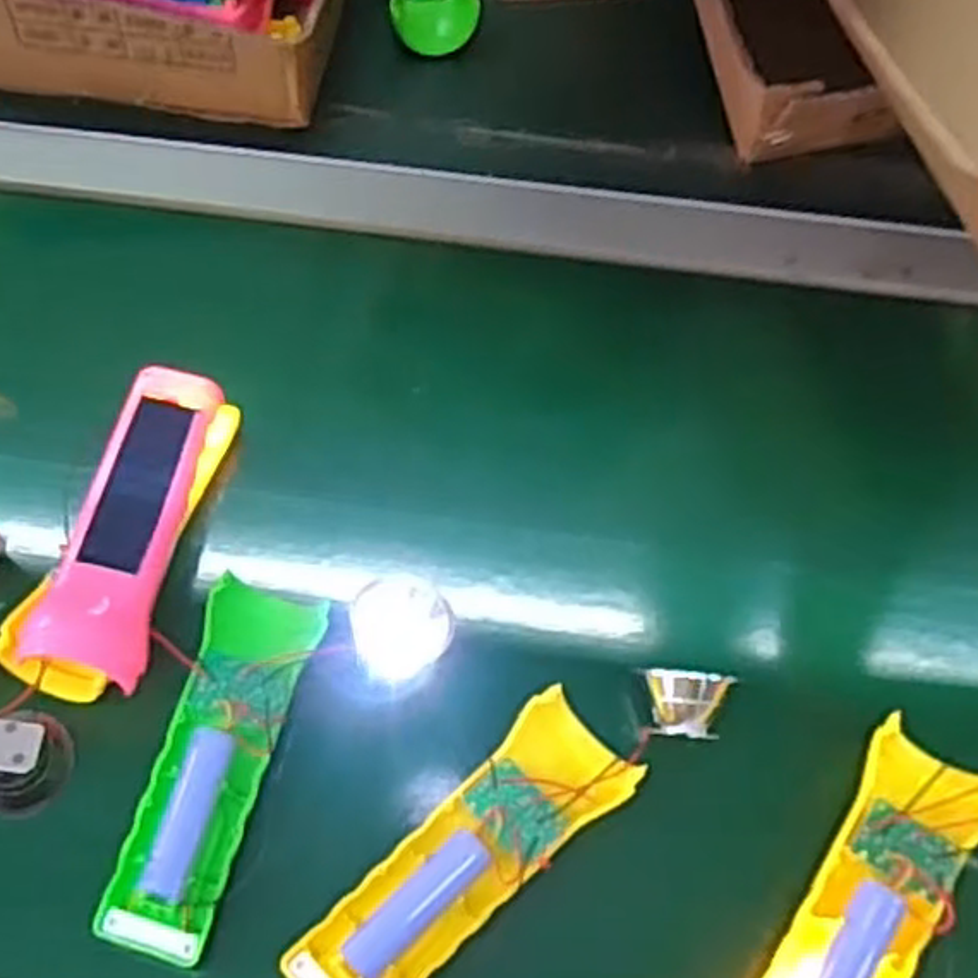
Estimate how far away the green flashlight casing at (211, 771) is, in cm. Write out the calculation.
Edge pixels: (276, 591), (146, 956)
Physical size ≈ 15.7 cm
Size in the image = sqrt((276 - 146)^2 + (956 - 591)^2) = 387 px
Focal length ≈ 1130 px
Depth = focal length * physical size / size in the image = 1130 * 15.7 / 387 = 45.8 cm
